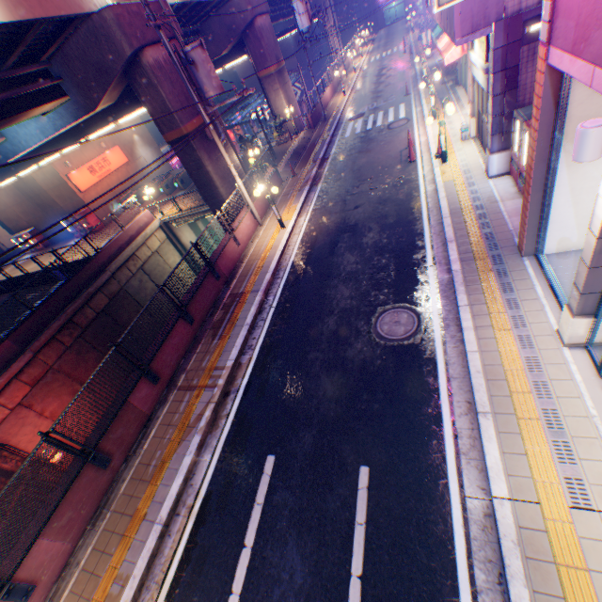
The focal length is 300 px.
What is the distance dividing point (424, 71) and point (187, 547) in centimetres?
2808

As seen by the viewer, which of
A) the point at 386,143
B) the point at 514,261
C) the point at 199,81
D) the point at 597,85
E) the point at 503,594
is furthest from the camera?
the point at 386,143

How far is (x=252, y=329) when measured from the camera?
33.2ft

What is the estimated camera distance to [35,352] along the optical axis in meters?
14.9

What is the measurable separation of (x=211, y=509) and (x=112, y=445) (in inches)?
127

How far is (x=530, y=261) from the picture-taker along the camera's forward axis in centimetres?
765

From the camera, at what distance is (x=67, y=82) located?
41.5ft

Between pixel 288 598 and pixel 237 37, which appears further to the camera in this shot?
pixel 237 37

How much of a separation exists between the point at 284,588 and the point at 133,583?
309cm

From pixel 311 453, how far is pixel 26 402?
51.7 ft

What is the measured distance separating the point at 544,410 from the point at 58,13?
17.1 metres

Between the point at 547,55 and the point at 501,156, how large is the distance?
5823mm

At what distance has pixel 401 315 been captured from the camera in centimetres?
823

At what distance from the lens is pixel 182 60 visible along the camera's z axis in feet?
35.4

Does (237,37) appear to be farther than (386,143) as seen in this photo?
Yes

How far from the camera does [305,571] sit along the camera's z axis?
16.8ft

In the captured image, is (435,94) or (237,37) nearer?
(435,94)

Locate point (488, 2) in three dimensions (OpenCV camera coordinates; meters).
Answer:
(4.97, -7.91, 7.97)

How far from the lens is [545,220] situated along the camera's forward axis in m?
7.00

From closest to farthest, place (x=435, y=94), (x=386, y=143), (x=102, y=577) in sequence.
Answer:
(x=102, y=577)
(x=386, y=143)
(x=435, y=94)

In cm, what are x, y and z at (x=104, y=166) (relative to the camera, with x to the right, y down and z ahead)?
(-1808, -1244, 2775)

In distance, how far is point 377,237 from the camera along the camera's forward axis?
11.2 metres

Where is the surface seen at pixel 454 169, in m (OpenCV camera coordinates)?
(6.23, -5.32, 12.20)
